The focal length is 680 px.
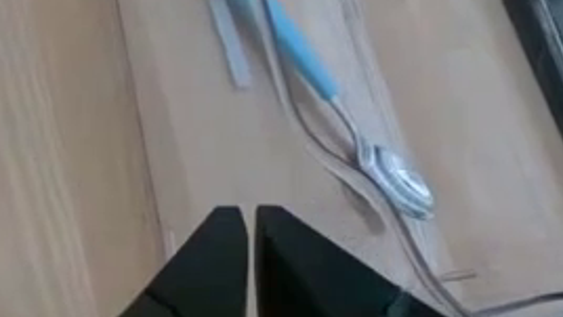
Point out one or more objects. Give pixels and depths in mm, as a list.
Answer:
- blue spoon (314, 78): 313 mm

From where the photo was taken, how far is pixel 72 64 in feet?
0.774

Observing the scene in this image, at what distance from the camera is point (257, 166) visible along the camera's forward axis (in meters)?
0.280

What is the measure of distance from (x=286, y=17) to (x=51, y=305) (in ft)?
0.580

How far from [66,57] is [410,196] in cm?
17.9

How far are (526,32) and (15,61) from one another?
0.361 meters

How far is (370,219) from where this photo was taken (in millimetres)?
316

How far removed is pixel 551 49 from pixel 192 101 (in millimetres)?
294

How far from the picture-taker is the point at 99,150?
0.233 metres

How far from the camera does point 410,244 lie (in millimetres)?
327

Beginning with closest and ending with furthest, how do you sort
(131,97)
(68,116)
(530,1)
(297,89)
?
(68,116) < (131,97) < (297,89) < (530,1)

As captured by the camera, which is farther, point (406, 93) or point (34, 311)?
point (406, 93)

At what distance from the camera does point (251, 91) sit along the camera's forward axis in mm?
292

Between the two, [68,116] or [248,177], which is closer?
[68,116]

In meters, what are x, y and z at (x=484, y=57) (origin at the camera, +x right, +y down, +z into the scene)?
(0.123, -0.063, 0.438)

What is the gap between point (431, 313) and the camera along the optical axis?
0.074 m

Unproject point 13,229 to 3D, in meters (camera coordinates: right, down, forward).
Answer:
(-0.083, 0.022, 0.203)

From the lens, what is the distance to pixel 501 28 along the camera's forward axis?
0.466 m
